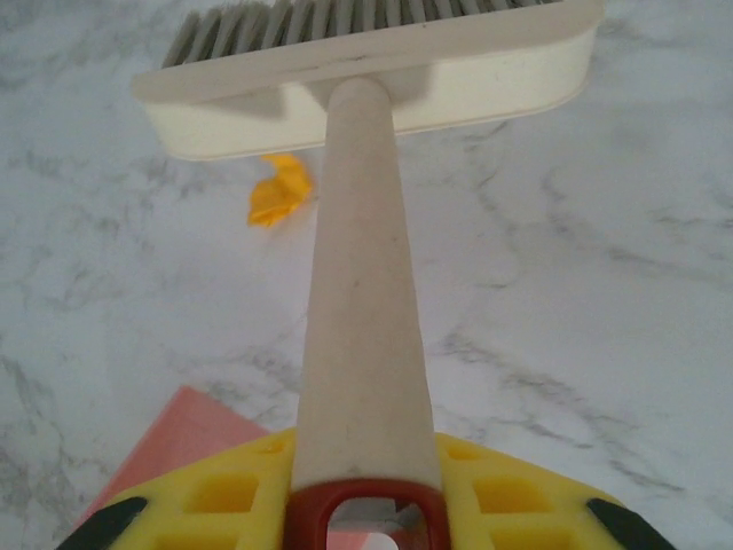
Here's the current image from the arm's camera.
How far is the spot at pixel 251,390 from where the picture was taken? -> It's roughly 10.8 inches from the lens.
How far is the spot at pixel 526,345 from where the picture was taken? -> It's roughly 9.3 inches from the lens.
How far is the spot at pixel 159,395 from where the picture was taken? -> It's roughly 11.5 inches from the lens.
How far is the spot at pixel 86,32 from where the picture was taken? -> It's roughly 16.3 inches from the lens.
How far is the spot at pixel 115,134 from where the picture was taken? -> It's roughly 14.5 inches from the lens.
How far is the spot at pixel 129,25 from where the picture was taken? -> It's roughly 15.6 inches from the lens.
